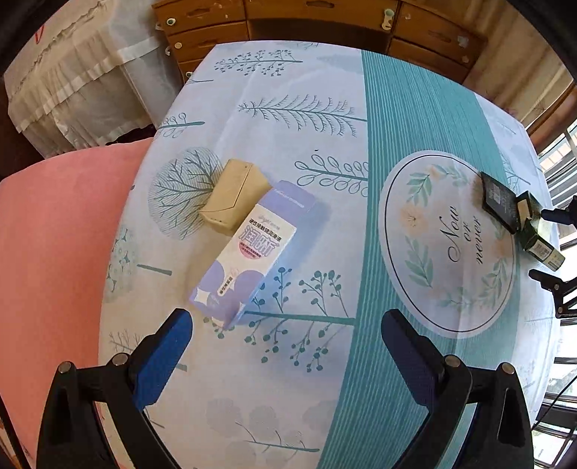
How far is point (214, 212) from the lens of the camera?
17.0cm

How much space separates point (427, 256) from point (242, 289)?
0.162m

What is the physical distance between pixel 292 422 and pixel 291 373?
0.048 m

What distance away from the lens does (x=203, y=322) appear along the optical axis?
0.559 feet

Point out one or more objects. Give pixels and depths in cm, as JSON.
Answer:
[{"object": "beige box", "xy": [235, 196], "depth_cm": 17.4}, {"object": "smooth printed cloth", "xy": [322, 106], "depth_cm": 23.3}, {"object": "purple box", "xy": [248, 256], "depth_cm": 14.9}]

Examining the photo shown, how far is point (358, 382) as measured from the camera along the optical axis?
6.06 inches

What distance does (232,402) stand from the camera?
0.492 ft

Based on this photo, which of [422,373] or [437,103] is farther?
[437,103]

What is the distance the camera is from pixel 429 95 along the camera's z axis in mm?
247

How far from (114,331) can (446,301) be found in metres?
0.324

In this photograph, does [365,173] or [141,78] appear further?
[141,78]

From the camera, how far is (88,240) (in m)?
0.328

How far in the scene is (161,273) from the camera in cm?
18.2

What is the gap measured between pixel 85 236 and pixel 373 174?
1.669 ft

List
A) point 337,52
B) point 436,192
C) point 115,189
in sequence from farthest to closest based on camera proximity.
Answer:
point 115,189 > point 337,52 > point 436,192

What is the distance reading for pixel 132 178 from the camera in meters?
0.359

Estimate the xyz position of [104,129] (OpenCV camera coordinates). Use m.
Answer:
(-1.023, -0.612, 0.885)

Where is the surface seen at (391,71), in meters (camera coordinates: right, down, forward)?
(0.158, -0.252, 0.260)
